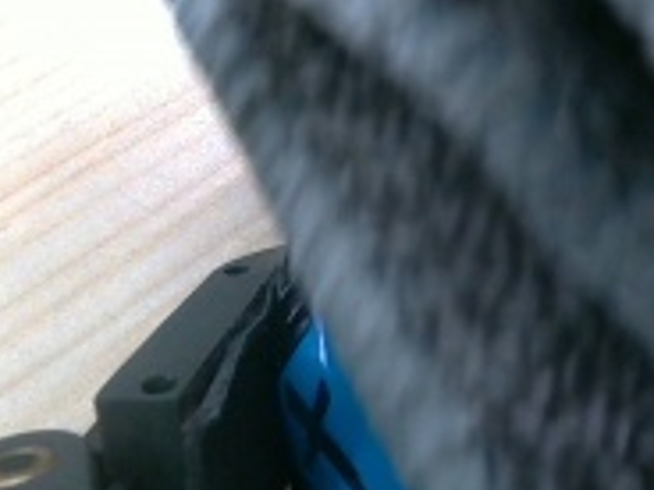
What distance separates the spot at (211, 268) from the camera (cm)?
12.4 cm
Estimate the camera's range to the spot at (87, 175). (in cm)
13.7 cm
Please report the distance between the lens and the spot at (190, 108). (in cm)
14.1 cm
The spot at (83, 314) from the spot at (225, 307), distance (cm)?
4.9 cm
